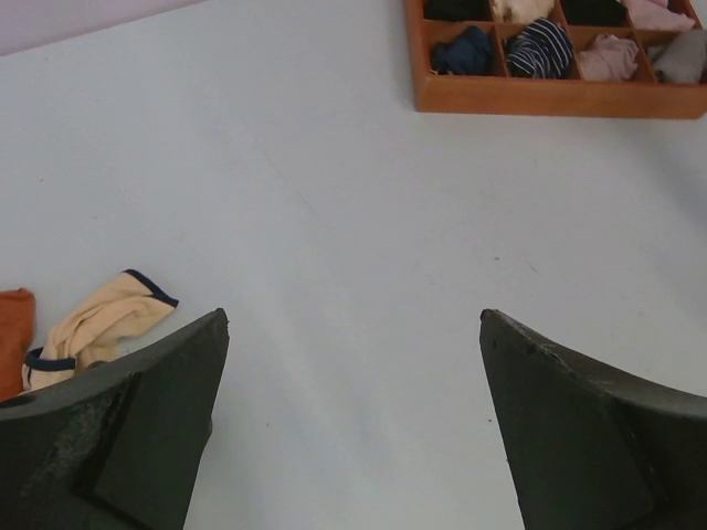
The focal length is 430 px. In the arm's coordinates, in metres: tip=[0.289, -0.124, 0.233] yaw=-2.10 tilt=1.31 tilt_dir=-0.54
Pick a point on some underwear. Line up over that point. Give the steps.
Underwear: pixel (105, 326)
Spot straight below the gripper: (339, 404)
Error right in the image ≈ -0.179 m
Error up in the image ≈ 0.051 m
Image right, in the arm's axes = (cos(yaw), sin(yaw)) = (cos(-2.10), sin(-2.10)) = (-0.505, -0.863)
Image up, in the arm's axes = (-sin(yaw), cos(yaw)) = (0.863, -0.505)
Move = error right * image right + error up * image up = -0.179 * (-0.505, -0.863) + 0.051 * (0.863, -0.505) = (0.134, 0.129) m
Target = tip + move = (0.289, -0.124) + (0.134, 0.129) = (0.423, 0.005) m
Distance to move = sqrt(0.134^2 + 0.129^2) = 0.186 m
Lined up before the move (within 0.02 m)? 0.186 >= 0.02, so no
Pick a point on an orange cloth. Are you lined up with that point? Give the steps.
Orange cloth: pixel (11, 337)
Spot straight below the gripper: (339, 404)
Error right in the image ≈ -0.257 m
Error up in the image ≈ 0.045 m
Image right, in the arm's axes = (cos(yaw), sin(yaw)) = (cos(-2.10), sin(-2.10)) = (-0.505, -0.863)
Image up, in the arm's axes = (-sin(yaw), cos(yaw)) = (0.863, -0.505)
Move = error right * image right + error up * image up = -0.257 * (-0.505, -0.863) + 0.045 * (0.863, -0.505) = (0.169, 0.199) m
Target = tip + move = (0.289, -0.124) + (0.169, 0.199) = (0.458, 0.075) m
Distance to move = sqrt(0.169^2 + 0.199^2) = 0.261 m
Lined up (within 0.02 m)? 0.261 >= 0.02, so no
